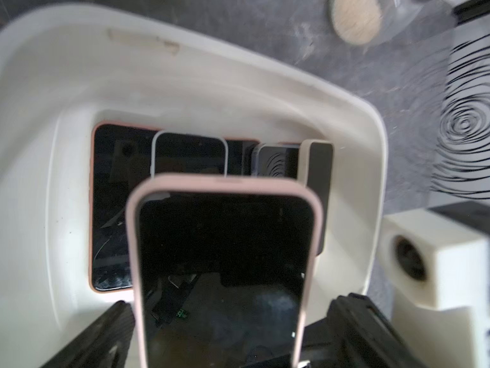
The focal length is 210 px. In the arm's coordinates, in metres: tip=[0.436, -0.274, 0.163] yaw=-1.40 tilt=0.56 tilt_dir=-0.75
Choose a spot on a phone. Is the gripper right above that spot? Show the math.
Phone: at (315, 160)
Spot straight below the gripper: (167, 220)
Gap right in the image: about 0.172 m
Gap up in the image: about 0.057 m
Image right, in the arm's axes = (cos(yaw), sin(yaw)) = (cos(-1.40), sin(-1.40)) = (0.170, -0.985)
Image up, in the arm's axes = (-sin(yaw), cos(yaw)) = (0.985, 0.170)
Move = gap right * image right + gap up * image up = 0.172 * (0.170, -0.985) + 0.057 * (0.985, 0.170) = (0.085, -0.160) m
Target = tip + move = (0.436, -0.274) + (0.085, -0.160) = (0.521, -0.434) m
Distance to move = sqrt(0.085^2 + (-0.160)^2) = 0.181 m
Lined up (within 0.02 m)? 0.181 >= 0.02, so no
